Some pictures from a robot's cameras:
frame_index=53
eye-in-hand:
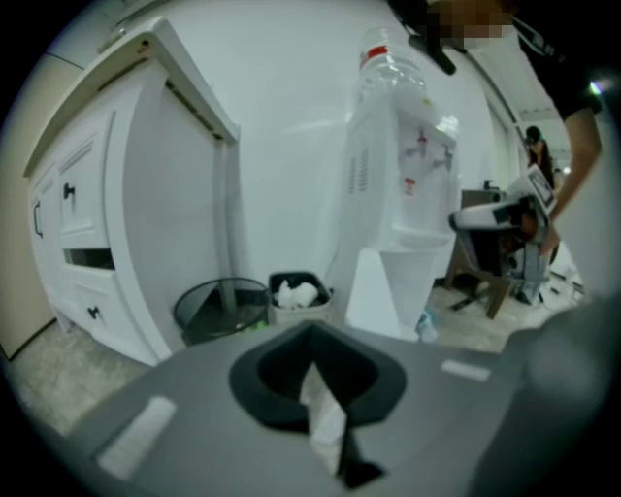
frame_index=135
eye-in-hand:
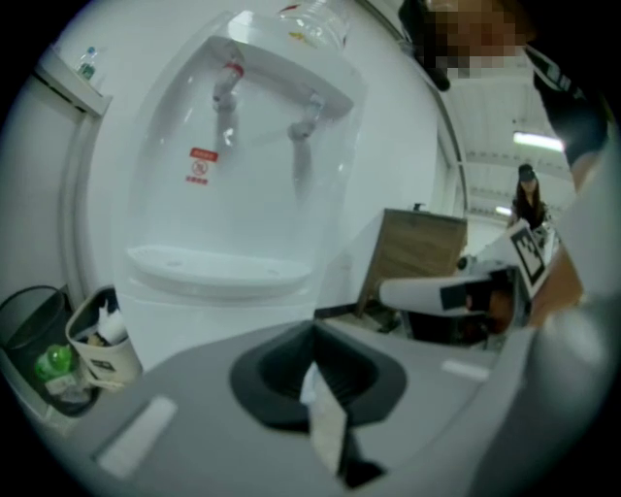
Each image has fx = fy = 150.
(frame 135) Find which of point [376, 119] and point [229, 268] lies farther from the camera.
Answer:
point [376, 119]
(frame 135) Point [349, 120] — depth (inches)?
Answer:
roughly 7.7 inches
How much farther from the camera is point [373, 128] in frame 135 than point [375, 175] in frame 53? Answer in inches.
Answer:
14.2 inches
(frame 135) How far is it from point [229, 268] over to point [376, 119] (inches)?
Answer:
roughly 42.2 inches
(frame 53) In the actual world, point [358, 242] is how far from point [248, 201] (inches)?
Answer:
roughly 17.7 inches
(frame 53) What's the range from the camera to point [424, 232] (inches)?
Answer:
roughly 11.7 inches
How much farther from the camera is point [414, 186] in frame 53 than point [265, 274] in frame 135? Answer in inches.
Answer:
5.9 inches
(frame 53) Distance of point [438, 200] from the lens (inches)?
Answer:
roughly 13.3 inches
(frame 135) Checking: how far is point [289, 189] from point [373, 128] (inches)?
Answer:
roughly 34.4 inches
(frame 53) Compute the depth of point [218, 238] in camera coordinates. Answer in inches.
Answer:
roughly 20.6 inches
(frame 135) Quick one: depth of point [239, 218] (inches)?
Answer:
roughly 7.1 inches
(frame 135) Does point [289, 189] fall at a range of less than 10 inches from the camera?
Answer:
yes
